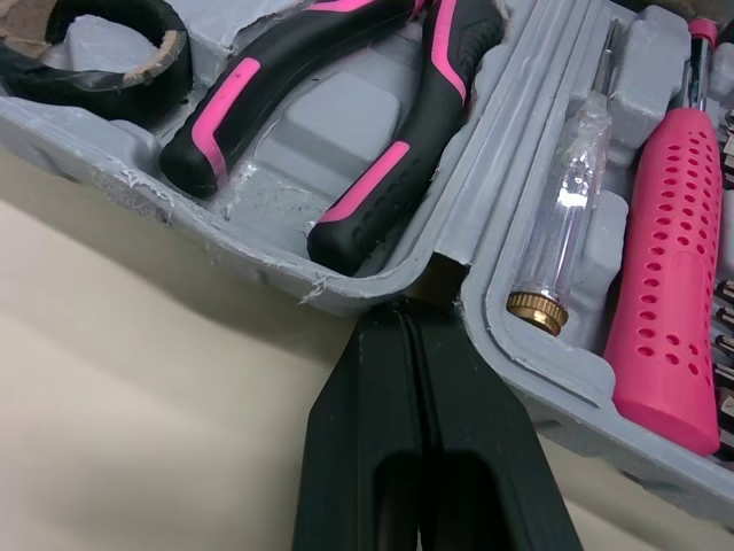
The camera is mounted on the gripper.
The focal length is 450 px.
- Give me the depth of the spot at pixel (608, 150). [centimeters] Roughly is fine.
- 12 cm.
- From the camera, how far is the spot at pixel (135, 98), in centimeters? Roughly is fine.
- 9 cm.
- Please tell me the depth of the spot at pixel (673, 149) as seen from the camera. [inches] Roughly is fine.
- 5 in.
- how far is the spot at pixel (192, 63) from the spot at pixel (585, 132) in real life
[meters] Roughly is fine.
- 0.10 m.
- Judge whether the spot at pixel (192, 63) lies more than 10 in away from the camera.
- No.
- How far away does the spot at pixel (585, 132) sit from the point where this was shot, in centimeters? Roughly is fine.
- 12 cm.
